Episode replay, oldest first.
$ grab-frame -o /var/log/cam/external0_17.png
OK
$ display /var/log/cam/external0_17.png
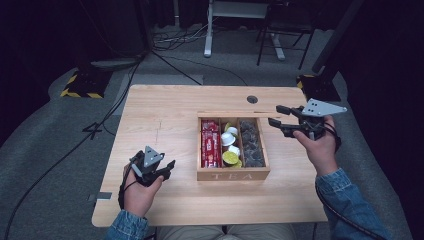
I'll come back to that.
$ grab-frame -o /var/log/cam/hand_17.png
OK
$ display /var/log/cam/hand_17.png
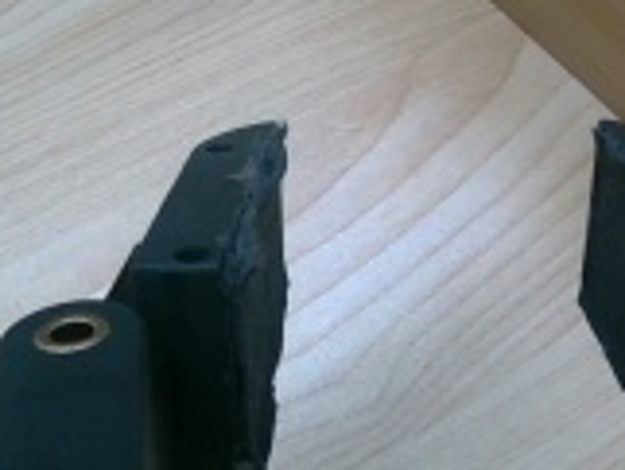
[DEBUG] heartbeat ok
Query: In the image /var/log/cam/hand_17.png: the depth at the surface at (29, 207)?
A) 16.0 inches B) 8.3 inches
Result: B)
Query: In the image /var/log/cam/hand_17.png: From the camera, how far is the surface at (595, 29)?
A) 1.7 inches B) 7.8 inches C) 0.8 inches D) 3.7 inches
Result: B)
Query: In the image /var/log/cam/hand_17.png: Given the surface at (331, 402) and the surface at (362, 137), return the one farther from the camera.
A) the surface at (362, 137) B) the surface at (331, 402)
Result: A)
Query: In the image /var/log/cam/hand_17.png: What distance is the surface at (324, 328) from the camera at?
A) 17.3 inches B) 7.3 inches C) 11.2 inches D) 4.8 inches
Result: B)
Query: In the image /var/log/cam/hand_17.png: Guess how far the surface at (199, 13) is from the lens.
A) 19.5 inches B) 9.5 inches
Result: B)
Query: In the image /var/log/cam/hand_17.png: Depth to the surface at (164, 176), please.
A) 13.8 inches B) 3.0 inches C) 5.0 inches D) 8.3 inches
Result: D)
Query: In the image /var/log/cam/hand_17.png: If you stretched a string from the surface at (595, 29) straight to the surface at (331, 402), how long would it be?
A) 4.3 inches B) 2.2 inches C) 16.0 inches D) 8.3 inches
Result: A)
